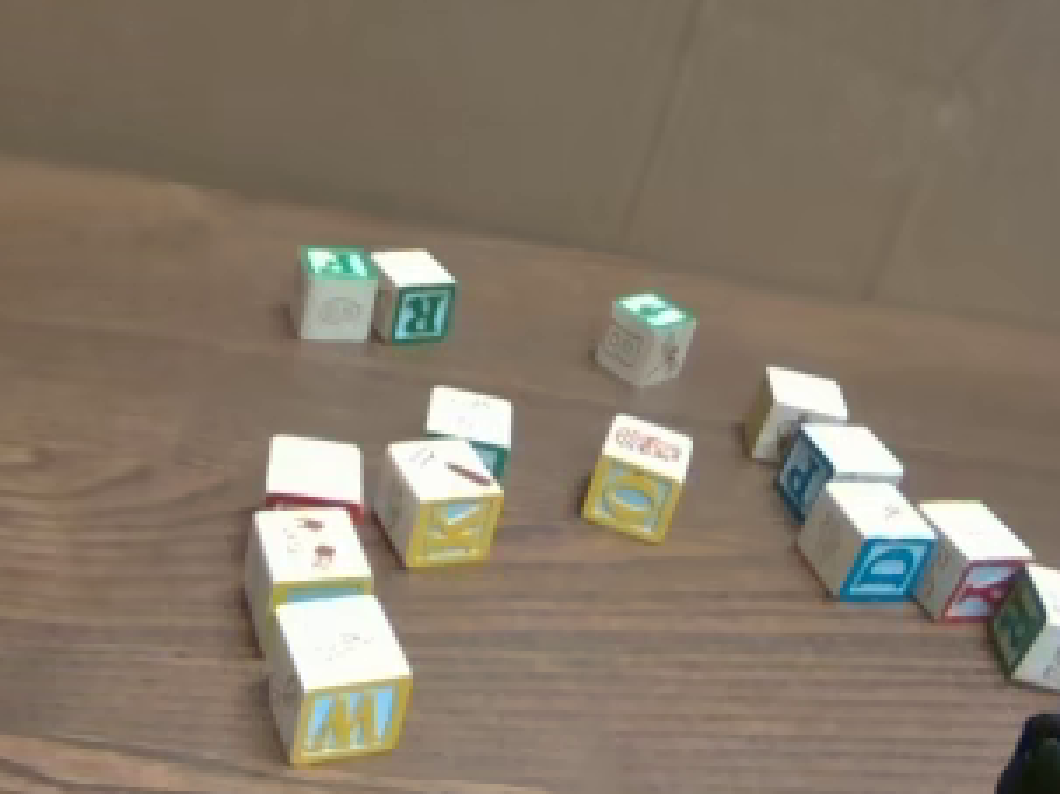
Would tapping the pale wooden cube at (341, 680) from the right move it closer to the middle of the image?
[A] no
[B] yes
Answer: A
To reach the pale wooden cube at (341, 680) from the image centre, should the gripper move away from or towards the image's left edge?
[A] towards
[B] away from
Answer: A
